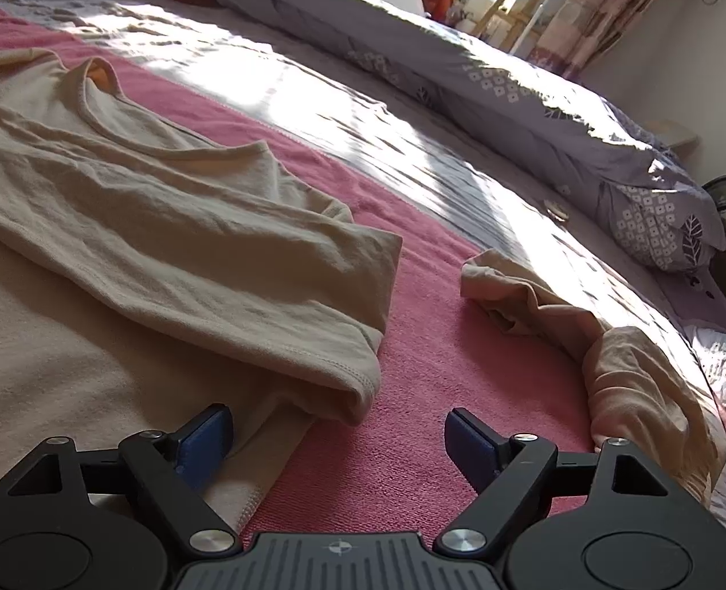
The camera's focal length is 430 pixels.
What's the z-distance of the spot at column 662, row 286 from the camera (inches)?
The depth is 33.5 inches.
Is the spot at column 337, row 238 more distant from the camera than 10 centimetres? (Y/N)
Y
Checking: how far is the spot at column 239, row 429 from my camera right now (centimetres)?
Maybe 14.4 centimetres.
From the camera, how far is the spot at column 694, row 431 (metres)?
About 0.254 metres from the camera.
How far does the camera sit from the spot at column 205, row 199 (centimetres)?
Its depth is about 22.5 centimetres.
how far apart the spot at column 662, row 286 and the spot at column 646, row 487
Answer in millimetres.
The distance is about 1029 millimetres.
